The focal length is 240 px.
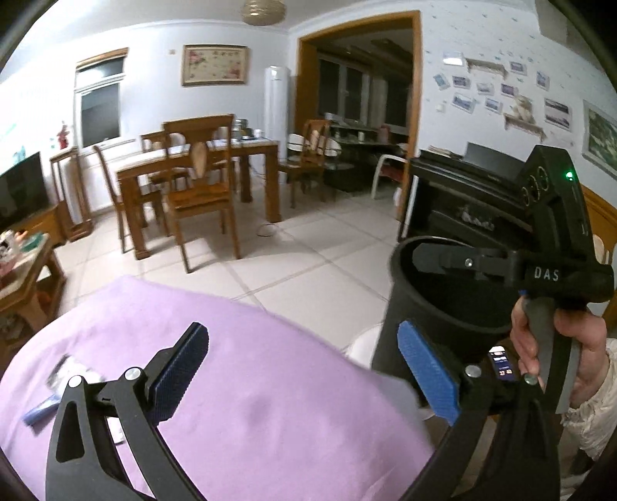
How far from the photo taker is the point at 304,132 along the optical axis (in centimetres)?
302.0

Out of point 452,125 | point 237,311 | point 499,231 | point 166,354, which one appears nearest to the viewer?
point 166,354

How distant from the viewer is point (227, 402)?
0.20 metres

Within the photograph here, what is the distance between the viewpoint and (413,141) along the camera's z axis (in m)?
2.25

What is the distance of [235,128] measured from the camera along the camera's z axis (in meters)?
2.43

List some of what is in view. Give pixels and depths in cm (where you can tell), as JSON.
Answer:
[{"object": "black piano", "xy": [463, 200]}, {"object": "purple-covered table", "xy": [270, 366], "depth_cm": 23.7}, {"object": "black trash bin", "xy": [444, 305]}, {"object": "silvery wrapper", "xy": [66, 374]}, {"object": "blue scrap", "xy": [41, 411]}, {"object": "lit phone", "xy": [500, 364]}]

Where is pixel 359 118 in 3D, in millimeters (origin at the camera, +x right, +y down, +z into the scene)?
(1232, -3214, 4664)

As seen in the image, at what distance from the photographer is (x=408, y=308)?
0.34 metres

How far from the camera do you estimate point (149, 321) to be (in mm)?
275

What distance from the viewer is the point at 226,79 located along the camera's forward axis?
2.88m

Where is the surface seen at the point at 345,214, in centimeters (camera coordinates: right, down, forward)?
(47.0, -53.5, 275.7)

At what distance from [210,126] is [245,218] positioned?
1356 mm

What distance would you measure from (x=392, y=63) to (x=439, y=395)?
18.650ft

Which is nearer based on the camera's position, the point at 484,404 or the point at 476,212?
the point at 484,404

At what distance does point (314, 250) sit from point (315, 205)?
43.63 inches

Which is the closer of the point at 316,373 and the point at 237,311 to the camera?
the point at 316,373

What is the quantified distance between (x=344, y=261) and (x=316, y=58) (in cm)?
388.3

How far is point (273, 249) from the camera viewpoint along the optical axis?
2.02 metres
